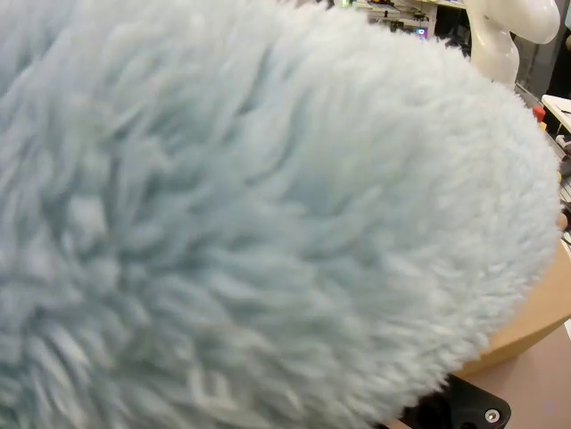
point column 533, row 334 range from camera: 0.149 m.
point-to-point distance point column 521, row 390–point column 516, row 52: 0.620 m.
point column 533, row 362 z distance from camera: 0.214 m.
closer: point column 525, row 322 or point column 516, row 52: Point column 525, row 322.
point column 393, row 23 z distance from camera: 1.732 m.
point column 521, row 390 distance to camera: 0.200 m.
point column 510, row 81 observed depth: 0.505 m.
